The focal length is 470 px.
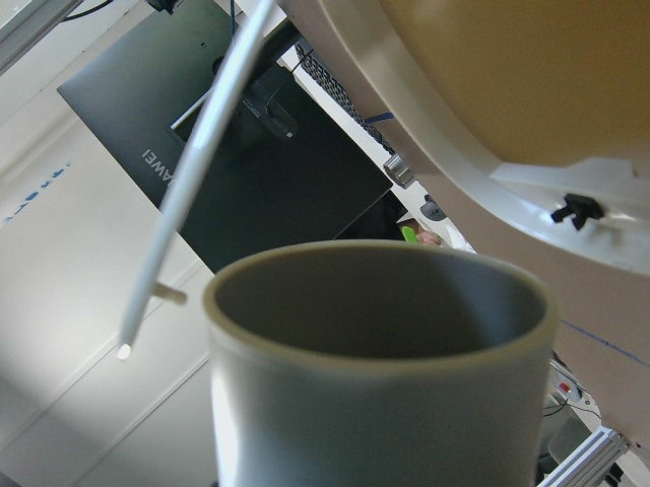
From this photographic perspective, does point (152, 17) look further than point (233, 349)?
Yes

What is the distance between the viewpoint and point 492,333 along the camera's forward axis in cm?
13.8

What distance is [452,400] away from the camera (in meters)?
0.086

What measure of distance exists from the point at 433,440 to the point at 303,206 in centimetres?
68.7

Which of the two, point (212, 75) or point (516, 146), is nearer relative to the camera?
point (516, 146)

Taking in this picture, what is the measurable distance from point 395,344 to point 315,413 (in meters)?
0.069

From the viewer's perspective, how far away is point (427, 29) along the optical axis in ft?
0.570

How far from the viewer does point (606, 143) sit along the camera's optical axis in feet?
0.507

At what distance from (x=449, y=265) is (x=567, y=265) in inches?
18.11

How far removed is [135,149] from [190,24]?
248 mm

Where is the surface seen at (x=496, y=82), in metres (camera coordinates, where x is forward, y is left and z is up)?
(0.177, -0.064, 0.060)

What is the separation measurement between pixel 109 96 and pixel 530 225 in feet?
2.727

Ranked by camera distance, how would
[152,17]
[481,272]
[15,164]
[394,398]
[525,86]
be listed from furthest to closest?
[15,164], [152,17], [525,86], [481,272], [394,398]

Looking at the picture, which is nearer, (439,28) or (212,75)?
(439,28)

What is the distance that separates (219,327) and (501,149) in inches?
5.20

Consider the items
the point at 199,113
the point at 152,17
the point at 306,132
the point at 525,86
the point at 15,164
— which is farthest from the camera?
the point at 15,164

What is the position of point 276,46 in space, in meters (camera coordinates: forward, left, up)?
(0.717, 0.076, 0.299)

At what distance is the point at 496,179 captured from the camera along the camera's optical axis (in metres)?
0.175

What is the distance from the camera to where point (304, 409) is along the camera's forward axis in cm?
8.8

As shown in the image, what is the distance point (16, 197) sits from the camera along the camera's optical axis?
2030 mm

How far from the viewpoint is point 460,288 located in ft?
0.473

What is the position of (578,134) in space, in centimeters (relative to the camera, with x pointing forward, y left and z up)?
(16.3, -8.7, 3.7)

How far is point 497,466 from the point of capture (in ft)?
0.302
